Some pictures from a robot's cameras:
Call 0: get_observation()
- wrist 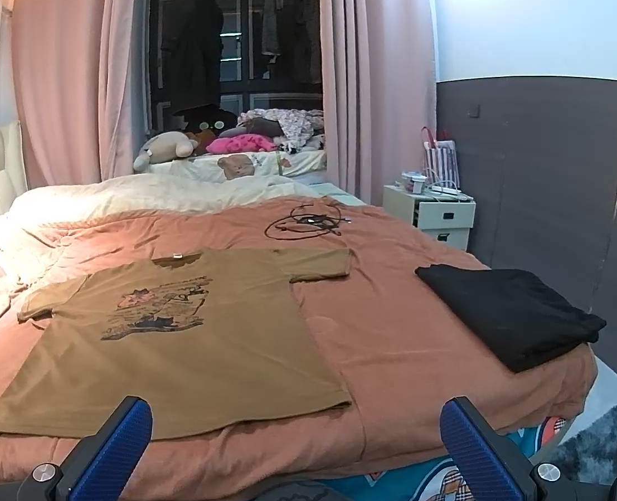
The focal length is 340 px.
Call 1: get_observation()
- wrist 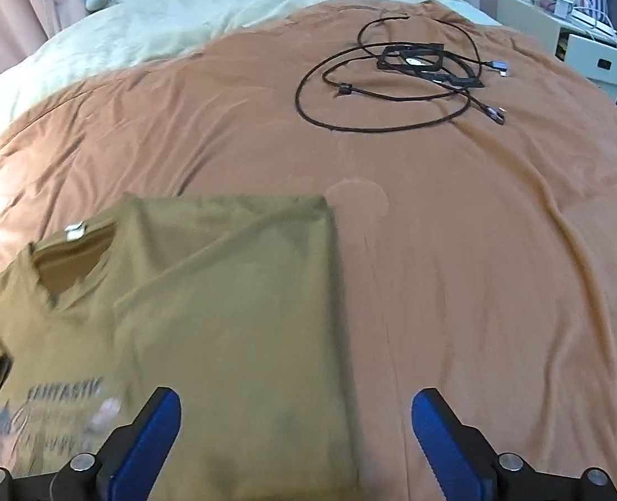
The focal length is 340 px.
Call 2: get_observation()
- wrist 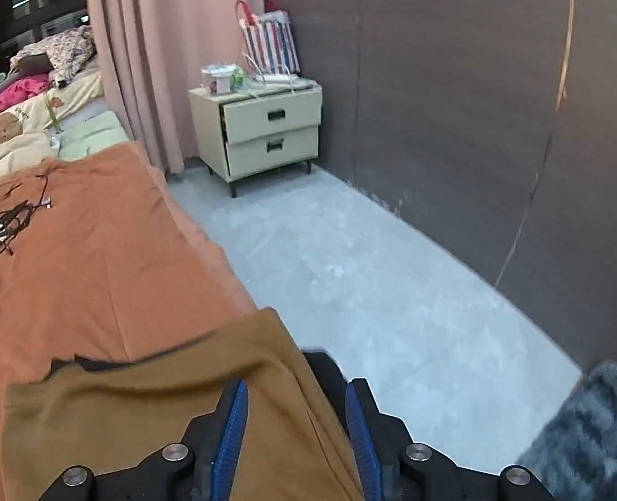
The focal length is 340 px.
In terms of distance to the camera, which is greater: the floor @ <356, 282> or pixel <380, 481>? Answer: floor @ <356, 282>
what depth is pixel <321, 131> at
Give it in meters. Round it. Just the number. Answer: 1.5
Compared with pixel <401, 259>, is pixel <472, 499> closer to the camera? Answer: yes
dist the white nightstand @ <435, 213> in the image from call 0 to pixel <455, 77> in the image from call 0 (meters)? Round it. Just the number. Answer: 0.9
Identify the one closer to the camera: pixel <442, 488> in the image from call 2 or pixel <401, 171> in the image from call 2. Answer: pixel <442, 488> in the image from call 2
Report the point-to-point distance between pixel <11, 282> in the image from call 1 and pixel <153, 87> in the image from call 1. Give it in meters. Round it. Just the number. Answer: 0.3
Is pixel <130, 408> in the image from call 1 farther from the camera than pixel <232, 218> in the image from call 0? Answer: no
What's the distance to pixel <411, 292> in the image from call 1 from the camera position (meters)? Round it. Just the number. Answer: 0.2
